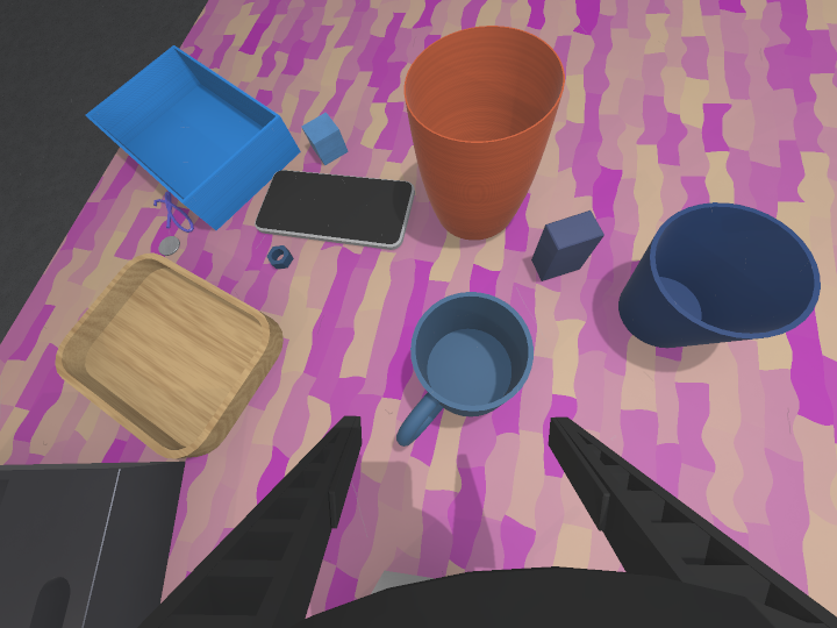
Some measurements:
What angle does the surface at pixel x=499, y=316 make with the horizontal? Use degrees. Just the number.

90

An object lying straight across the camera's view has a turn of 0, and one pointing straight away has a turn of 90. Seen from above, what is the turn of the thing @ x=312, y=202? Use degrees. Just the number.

12

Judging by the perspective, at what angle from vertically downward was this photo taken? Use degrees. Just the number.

20

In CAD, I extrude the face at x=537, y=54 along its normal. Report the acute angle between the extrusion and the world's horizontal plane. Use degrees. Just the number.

0

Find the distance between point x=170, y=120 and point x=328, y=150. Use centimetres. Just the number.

22.2

